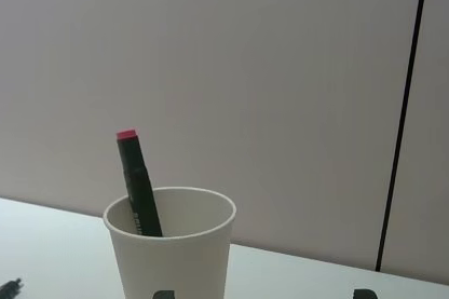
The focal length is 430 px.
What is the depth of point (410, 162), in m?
0.386
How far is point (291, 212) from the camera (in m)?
0.449
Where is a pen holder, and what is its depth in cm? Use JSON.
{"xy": [186, 261], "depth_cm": 25.8}
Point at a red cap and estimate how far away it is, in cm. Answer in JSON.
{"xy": [128, 134], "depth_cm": 29.4}
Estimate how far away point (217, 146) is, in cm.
44.9
